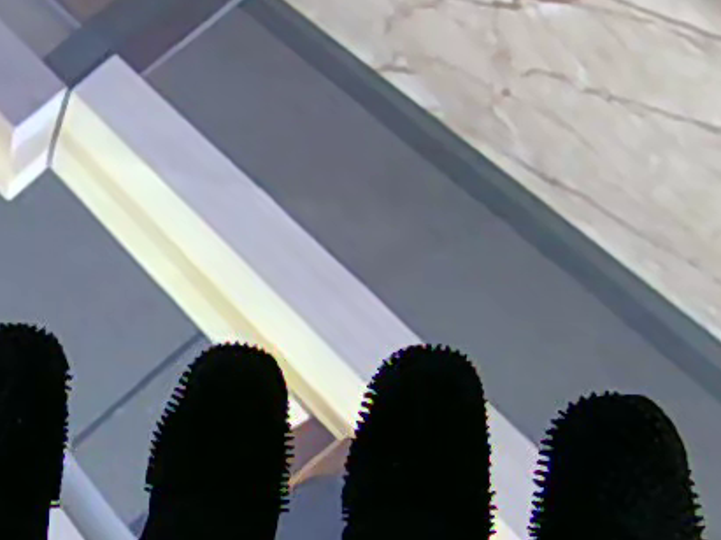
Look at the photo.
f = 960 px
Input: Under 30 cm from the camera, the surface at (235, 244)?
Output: No.
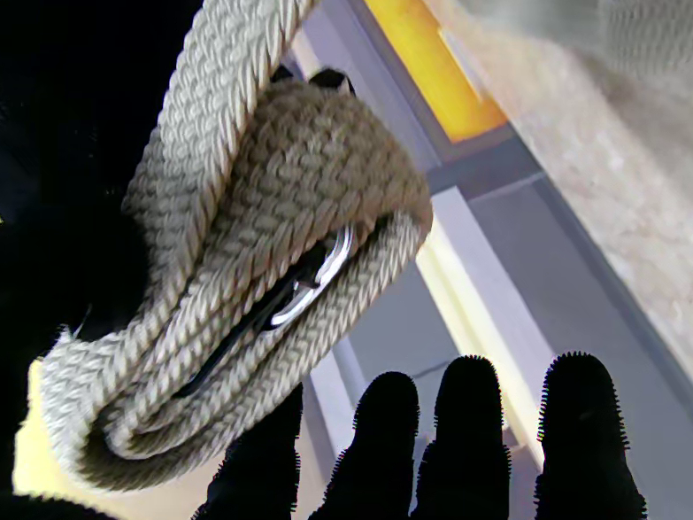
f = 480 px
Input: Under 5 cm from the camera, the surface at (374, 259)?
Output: No.
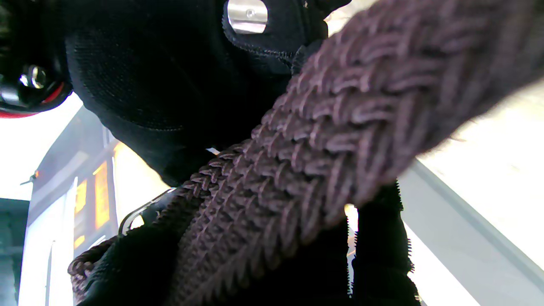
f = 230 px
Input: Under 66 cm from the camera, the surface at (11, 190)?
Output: No.
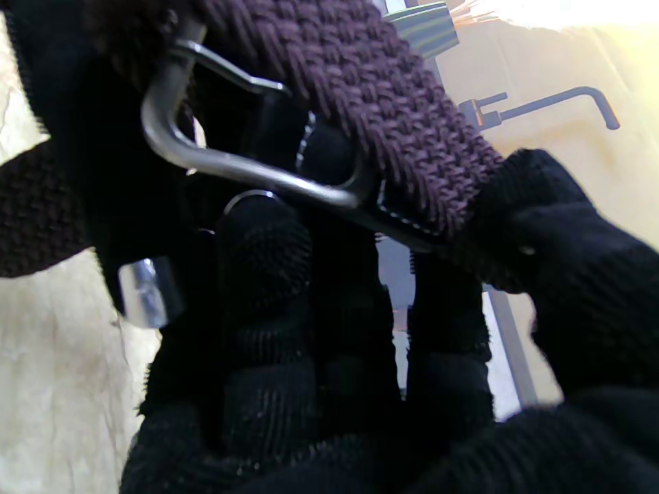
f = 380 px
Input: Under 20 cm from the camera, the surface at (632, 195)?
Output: No.
